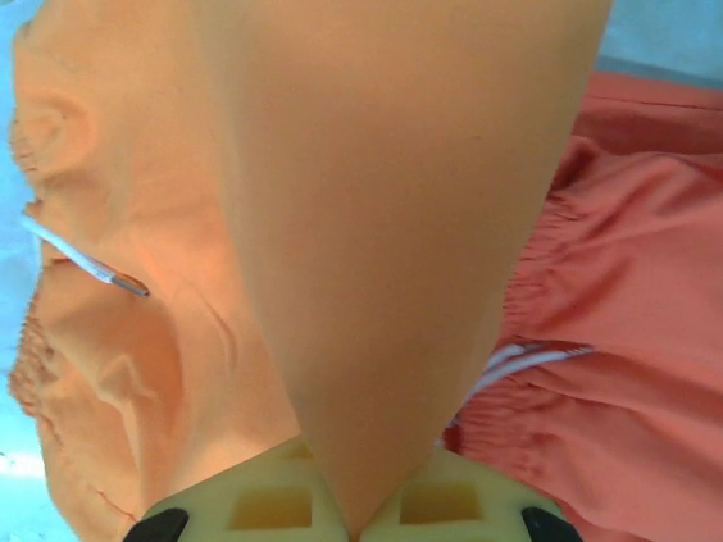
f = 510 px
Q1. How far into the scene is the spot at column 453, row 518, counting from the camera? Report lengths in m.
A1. About 0.071 m.

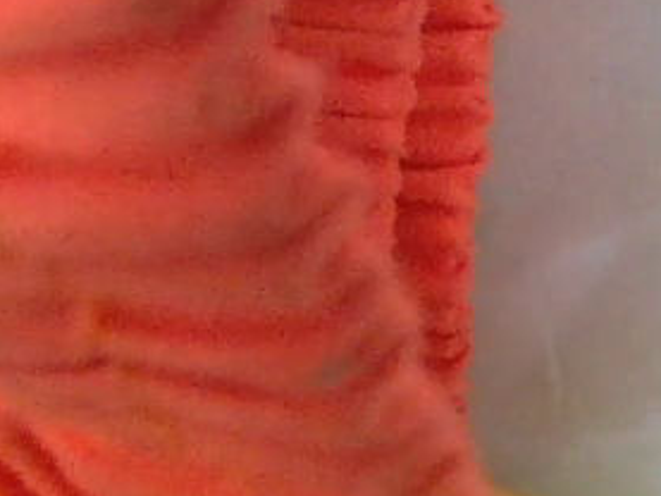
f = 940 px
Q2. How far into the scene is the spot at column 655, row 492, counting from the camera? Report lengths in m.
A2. About 0.088 m.

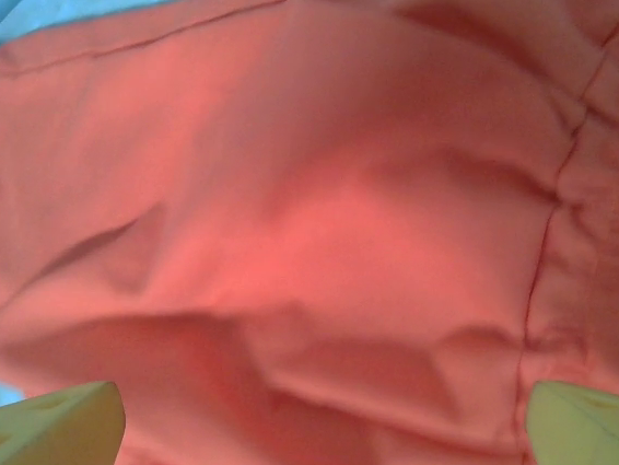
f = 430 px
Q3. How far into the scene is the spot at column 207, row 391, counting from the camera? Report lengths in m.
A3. About 0.206 m.

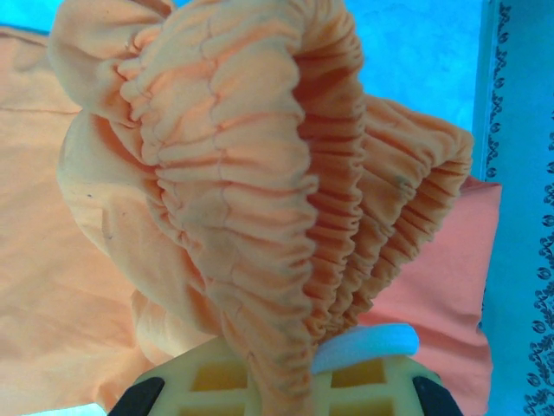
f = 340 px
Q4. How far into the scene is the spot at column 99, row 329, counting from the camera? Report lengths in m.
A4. About 0.286 m.

